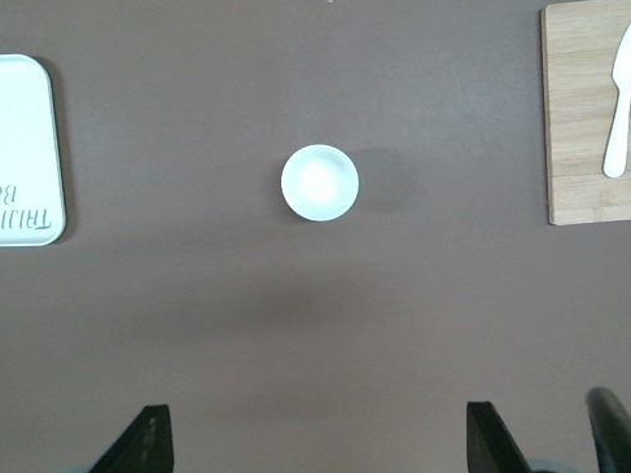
> At what distance from the camera does the spot at 93,148 appear?
A) 0.604 m
B) 0.310 m
A)
> At what distance from the camera does the spot at 509,355 appear?
A) 0.589 m
B) 0.387 m
C) 0.896 m
D) 1.362 m
A)
> At what distance from the camera does the spot at 145,464 appear?
A) 0.603 m
B) 0.135 m
C) 0.064 m
D) 0.285 m
B)
> At what distance from the camera does the spot at 464,398 appear?
A) 0.396 m
B) 0.920 m
C) 0.604 m
D) 1.402 m
C)
